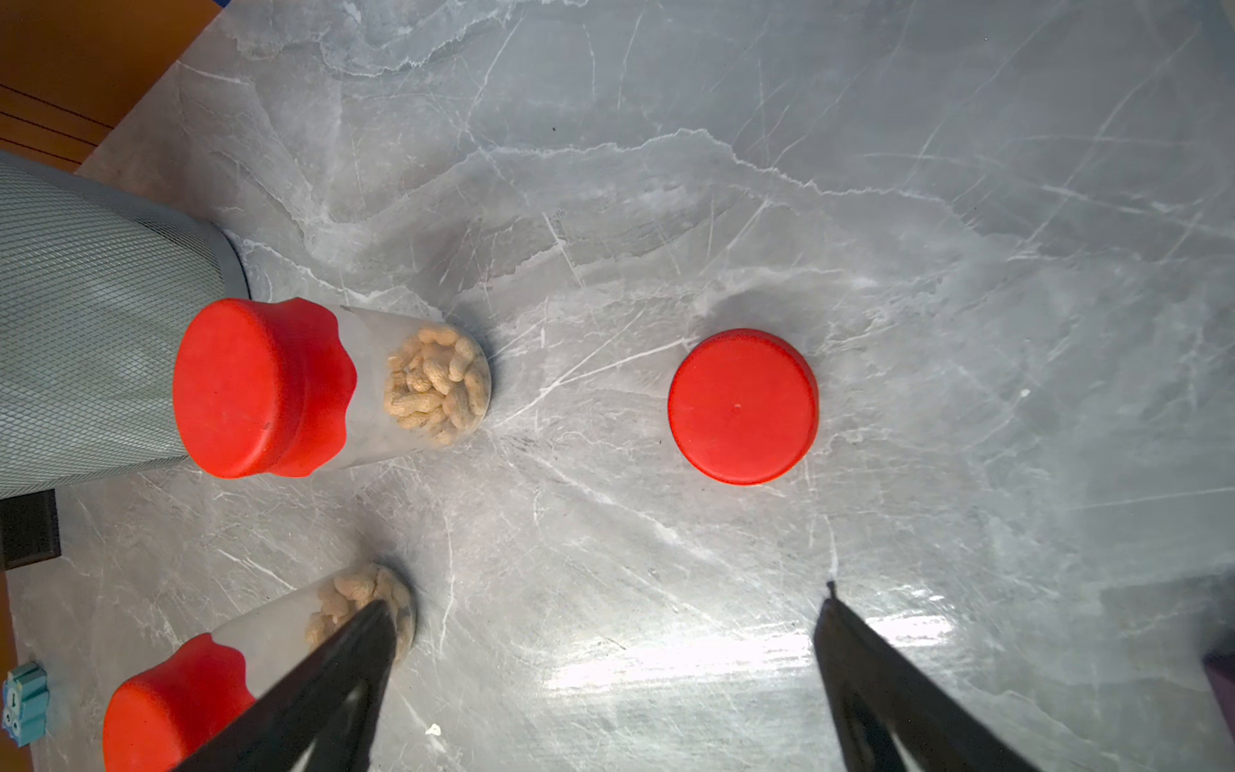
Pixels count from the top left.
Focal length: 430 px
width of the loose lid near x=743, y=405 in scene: 2.6 inches
